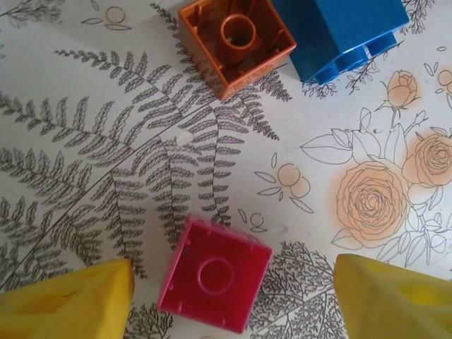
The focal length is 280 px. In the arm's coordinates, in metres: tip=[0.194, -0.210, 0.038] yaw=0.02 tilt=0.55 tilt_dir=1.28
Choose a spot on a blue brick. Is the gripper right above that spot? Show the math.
Blue brick: at (333, 32)
Where the gripper would land: (232, 269)
Offset right in the image ~ 0.035 m
Offset up in the image ~ 0.081 m
Image right, in the arm's axes = (cos(yaw), sin(yaw)) = (cos(0.02), sin(0.02)) = (1.000, 0.020)
Image up, in the arm's axes = (-sin(yaw), cos(yaw)) = (-0.020, 1.000)
Move = offset right * image right + offset up * image up = 0.035 * (1.000, 0.020) + 0.081 * (-0.020, 1.000) = (0.033, 0.082) m
Target = tip + move = (0.194, -0.210) + (0.033, 0.082) = (0.227, -0.128) m
Distance to move = sqrt(0.033**2 + 0.082**2) = 0.088 m
Lined up (within 0.02 m)? 0.088 >= 0.02, so no
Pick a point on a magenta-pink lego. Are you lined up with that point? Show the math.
Magenta-pink lego: at (212, 280)
Where the gripper would land: (232, 269)
Offset right in the image ~ -0.007 m
Offset up in the image ~ -0.005 m
Image right, in the arm's axes = (cos(yaw), sin(yaw)) = (cos(0.02), sin(0.02)) = (1.000, 0.020)
Image up, in the arm's axes = (-sin(yaw), cos(yaw)) = (-0.020, 1.000)
Move = offset right * image right + offset up * image up = -0.007 * (1.000, 0.020) + (-0.005) * (-0.020, 1.000) = (-0.007, -0.005) m
Target = tip + move = (0.194, -0.210) + (-0.007, -0.005) = (0.187, -0.215) m
Distance to move = sqrt((-0.007)**2 + (-0.005)**2) = 0.009 m
Lined up (within 0.02 m)? 0.009 < 0.02, so yes
